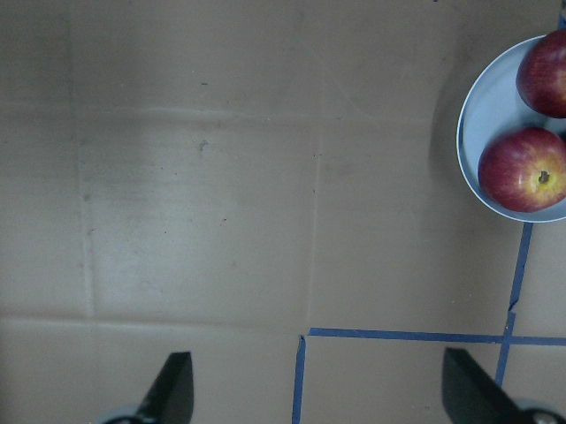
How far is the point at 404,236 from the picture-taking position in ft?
1.456

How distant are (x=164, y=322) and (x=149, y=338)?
2.7 cm

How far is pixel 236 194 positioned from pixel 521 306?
34.3 cm

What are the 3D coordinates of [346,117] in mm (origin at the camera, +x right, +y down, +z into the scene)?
(63, -97, 417)

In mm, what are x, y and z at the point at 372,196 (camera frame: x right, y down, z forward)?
(94, -18, 434)

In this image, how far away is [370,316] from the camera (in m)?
0.465

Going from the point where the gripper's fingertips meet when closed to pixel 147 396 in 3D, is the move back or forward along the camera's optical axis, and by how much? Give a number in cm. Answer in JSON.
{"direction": "back", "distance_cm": 4.4}

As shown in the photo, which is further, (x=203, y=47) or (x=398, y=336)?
(x=398, y=336)

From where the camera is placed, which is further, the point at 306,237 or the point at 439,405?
the point at 439,405

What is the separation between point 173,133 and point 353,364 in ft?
1.075

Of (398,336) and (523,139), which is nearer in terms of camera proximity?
(523,139)

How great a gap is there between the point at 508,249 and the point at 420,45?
23.7 cm

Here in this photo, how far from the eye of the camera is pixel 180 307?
0.463m

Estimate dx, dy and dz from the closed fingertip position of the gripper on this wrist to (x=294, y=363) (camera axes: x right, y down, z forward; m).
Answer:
(0.000, 0.117, 0.318)

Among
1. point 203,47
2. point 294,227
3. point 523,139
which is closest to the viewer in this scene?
point 523,139

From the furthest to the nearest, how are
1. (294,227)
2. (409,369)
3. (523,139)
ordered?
(409,369) → (294,227) → (523,139)

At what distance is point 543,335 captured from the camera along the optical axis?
46.9 cm

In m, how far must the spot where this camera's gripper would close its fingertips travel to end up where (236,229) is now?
0.292

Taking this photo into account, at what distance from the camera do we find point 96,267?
0.451m

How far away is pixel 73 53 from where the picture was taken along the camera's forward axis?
40.3cm

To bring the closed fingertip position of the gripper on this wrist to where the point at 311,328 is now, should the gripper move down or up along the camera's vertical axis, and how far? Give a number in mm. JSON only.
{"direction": "down", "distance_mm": 73}

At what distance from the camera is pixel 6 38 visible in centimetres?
40.1

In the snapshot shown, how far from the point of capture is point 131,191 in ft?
1.423

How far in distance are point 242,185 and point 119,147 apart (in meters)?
0.132

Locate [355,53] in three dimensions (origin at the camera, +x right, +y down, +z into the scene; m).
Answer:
(0.070, -0.157, 0.403)

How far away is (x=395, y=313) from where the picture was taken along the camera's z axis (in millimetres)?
464

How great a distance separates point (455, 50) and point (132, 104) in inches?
12.84
